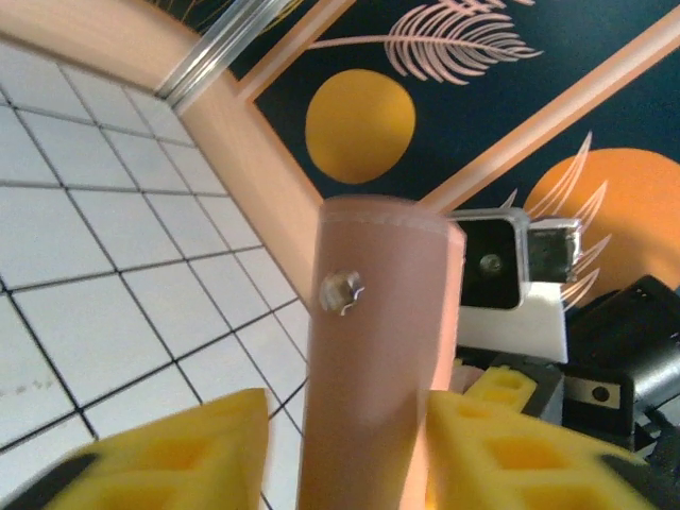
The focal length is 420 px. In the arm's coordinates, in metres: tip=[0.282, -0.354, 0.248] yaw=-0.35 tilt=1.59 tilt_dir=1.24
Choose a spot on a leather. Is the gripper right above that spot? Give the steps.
Leather: pixel (378, 356)
Going straight down, the gripper lands at: (321, 425)
Offset right in the image ≈ -0.007 m, ignoring height (the point only appears right of the landing spot because of the viewpoint)
Offset up in the image ≈ -0.001 m
Image right, in the arm's axes = (cos(yaw), sin(yaw)) = (cos(-0.35), sin(-0.35)) = (0.939, -0.343)
Image up, in the arm's axes = (-sin(yaw), cos(yaw)) = (0.343, 0.939)
Move = offset right × image right + offset up × image up = -0.007 × (0.939, -0.343) + (-0.001) × (0.343, 0.939) = (-0.007, 0.001) m
Goal = tip + move = (0.282, -0.354) + (-0.007, 0.001) = (0.275, -0.353) m
Length of the move = √((-0.007)² + 0.001²) = 0.007 m
Lined up (within 0.02 m)? 0.007 < 0.02, so yes
